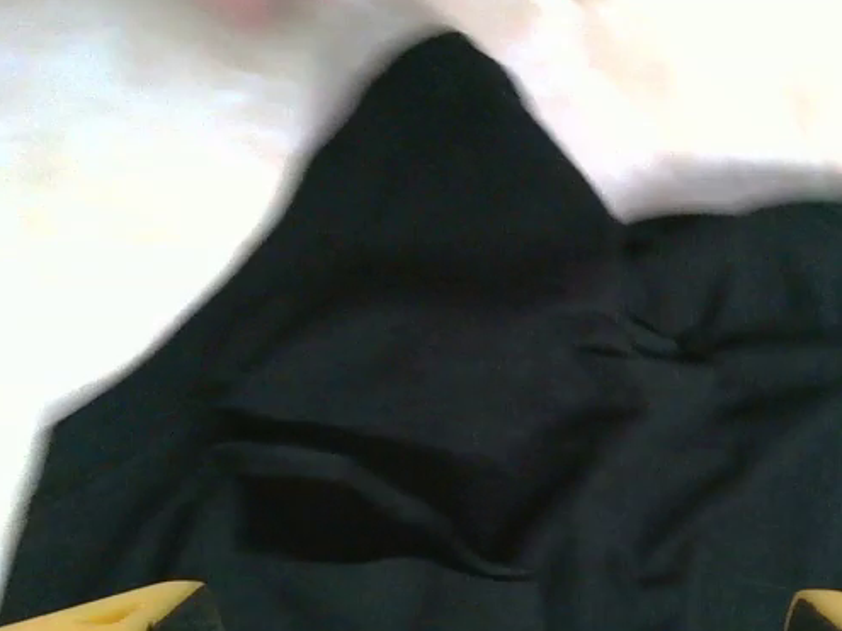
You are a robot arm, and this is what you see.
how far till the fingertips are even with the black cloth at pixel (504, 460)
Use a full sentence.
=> For the fingertips to be even with the black cloth at pixel (504, 460), the arm must advance 15.7 centimeters.
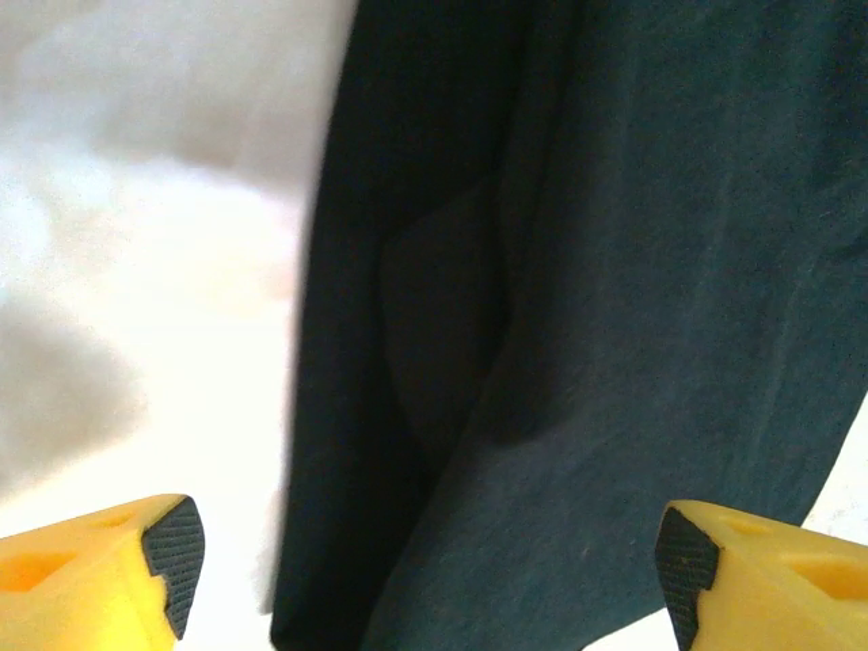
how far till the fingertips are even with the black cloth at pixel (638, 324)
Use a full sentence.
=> For the fingertips to be even with the black cloth at pixel (638, 324), the arm must advance 8.2 centimeters.
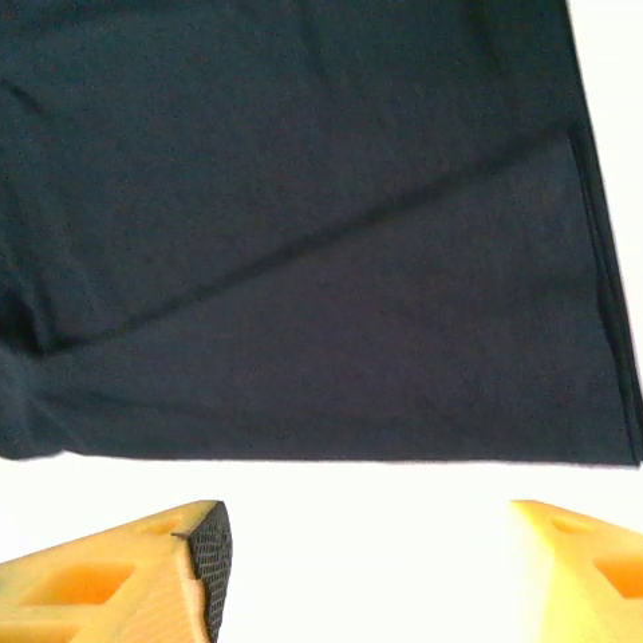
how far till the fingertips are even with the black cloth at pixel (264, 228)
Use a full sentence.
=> For the fingertips to be even with the black cloth at pixel (264, 228), the arm must advance 19.9 centimeters.
